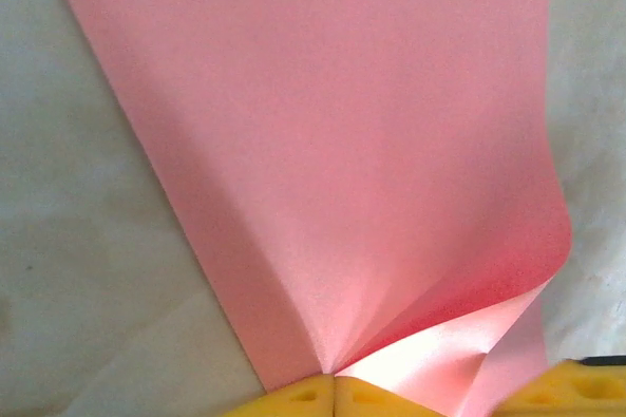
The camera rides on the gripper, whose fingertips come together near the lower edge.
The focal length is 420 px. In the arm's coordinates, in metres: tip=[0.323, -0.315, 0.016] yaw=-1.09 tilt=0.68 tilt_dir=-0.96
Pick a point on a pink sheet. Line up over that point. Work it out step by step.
Pink sheet: pixel (345, 146)
Going straight down, the gripper lands at: (329, 392)
Gap right in the image ≈ 0.003 m
Gap up in the image ≈ 0.055 m
Image right, in the arm's axes = (cos(yaw), sin(yaw)) = (cos(-1.09), sin(-1.09)) = (0.462, -0.887)
Image up, in the arm's axes = (-sin(yaw), cos(yaw)) = (0.887, 0.462)
Move = gap right × image right + gap up × image up = 0.003 × (0.462, -0.887) + 0.055 × (0.887, 0.462) = (0.050, 0.023) m
Goal = tip + move = (0.323, -0.315) + (0.050, 0.023) = (0.373, -0.292) m
Distance to move = √(0.050² + 0.023²) = 0.055 m
Lined up to begin with (within 0.02 m)? 0.055 ≥ 0.02, so no
